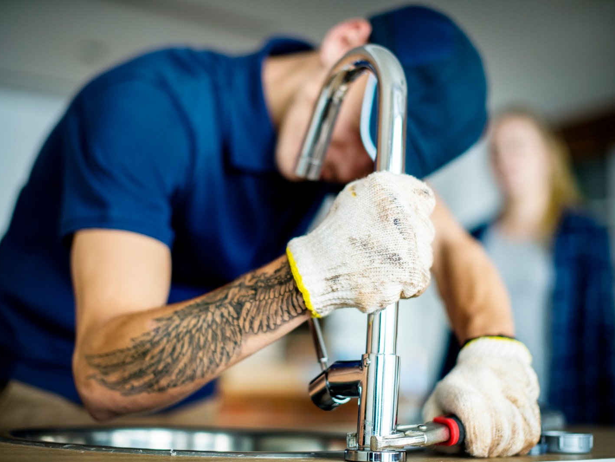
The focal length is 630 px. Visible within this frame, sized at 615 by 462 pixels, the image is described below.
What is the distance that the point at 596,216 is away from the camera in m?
2.72

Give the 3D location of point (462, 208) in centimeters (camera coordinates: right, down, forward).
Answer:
(133, -19, 540)

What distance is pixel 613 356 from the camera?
7.65 ft

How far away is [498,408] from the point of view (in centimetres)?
63

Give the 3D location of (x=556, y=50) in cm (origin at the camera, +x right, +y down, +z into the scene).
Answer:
(154, -112, 391)

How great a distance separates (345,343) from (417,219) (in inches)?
187

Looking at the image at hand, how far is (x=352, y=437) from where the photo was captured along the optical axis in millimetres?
566

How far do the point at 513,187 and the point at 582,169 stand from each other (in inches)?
113

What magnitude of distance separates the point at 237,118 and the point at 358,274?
55cm

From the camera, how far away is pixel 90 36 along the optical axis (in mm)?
3816

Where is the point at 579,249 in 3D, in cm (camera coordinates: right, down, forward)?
(103, 7, 238)

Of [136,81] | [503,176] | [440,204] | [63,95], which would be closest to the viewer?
[136,81]

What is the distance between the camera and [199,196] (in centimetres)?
101

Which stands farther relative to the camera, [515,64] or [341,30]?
[515,64]

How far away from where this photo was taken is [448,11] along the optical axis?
352 cm

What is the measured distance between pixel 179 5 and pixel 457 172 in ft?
9.56

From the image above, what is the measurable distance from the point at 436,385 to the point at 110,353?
0.37 metres

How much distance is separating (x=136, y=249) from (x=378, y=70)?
0.37 meters

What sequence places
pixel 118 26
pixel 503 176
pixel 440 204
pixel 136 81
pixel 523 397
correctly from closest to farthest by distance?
pixel 523 397, pixel 136 81, pixel 440 204, pixel 503 176, pixel 118 26

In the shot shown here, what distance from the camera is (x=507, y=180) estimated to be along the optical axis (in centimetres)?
245

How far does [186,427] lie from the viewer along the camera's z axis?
92 centimetres

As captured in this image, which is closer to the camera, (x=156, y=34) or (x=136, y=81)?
(x=136, y=81)

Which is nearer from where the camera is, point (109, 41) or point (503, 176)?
point (503, 176)
